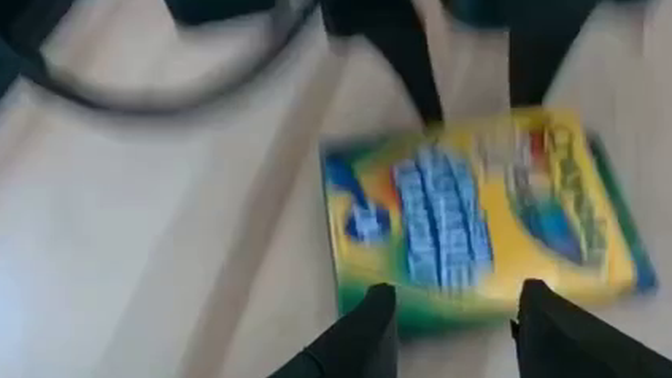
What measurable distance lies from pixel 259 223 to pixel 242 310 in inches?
1.46

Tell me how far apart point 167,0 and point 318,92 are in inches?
4.68

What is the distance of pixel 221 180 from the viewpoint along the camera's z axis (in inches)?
9.05

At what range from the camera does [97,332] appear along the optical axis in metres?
0.200

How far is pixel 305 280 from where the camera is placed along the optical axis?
0.660ft

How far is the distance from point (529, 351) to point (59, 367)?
0.567 ft

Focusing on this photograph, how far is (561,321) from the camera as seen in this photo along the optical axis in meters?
0.080

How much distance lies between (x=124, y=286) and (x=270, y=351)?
0.210ft

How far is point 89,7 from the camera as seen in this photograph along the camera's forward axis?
29.6 centimetres

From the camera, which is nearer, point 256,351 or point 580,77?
point 256,351

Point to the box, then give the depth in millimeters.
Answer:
(480,216), 161 millimeters

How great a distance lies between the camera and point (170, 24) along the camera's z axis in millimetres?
284

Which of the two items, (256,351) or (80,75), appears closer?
(256,351)

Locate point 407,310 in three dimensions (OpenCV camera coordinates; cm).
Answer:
(2.2, 3.7, 15.4)

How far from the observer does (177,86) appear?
0.261 meters

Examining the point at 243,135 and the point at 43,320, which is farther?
the point at 243,135

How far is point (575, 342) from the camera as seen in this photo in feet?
0.234

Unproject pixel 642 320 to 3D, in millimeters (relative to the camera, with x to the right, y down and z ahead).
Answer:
(114, 49, 177)
